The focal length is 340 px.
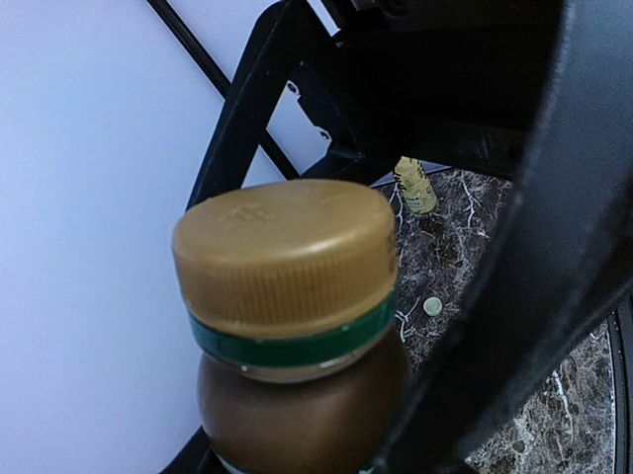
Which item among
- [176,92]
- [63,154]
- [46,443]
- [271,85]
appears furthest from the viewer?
[176,92]

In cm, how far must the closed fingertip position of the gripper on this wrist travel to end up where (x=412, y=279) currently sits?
54.3

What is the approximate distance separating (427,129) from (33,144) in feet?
2.153

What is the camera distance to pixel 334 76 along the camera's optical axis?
9.7cm

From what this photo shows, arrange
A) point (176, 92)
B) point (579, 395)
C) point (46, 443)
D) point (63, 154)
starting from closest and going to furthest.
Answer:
point (579, 395), point (46, 443), point (63, 154), point (176, 92)

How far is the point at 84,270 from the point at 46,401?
247 millimetres

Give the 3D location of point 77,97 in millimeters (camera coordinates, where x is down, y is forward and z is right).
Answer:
(-283, 531, -463)

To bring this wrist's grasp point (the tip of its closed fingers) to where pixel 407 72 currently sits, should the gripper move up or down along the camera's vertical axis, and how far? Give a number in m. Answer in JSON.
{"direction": "up", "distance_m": 0.104}

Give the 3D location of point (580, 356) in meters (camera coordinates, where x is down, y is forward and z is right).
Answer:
(0.158, 0.331, 0.362)

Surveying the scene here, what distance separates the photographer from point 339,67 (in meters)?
0.097

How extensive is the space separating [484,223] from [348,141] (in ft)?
1.895

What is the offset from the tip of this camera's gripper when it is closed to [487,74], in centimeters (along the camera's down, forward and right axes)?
(-9.4, -2.5, 4.1)

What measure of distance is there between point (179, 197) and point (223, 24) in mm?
456

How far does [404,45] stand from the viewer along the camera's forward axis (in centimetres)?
8.3

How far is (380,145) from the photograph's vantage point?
0.113 meters

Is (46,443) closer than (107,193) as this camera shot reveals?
Yes

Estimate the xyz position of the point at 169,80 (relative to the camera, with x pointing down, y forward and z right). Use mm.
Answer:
(-387, 723, -340)

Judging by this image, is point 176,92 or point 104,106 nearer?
point 104,106

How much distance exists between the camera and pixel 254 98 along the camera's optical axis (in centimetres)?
8.5

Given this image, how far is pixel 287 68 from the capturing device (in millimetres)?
87

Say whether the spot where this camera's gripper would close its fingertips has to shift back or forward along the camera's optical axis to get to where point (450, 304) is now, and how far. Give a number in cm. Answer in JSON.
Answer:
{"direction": "forward", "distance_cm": 42.7}

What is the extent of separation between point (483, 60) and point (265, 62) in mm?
56

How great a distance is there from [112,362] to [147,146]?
0.449m

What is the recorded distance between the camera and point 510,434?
0.326 meters

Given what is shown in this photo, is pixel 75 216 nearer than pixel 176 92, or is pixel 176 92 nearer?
pixel 75 216

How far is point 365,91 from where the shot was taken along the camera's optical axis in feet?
0.343

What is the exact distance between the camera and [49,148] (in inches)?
19.04
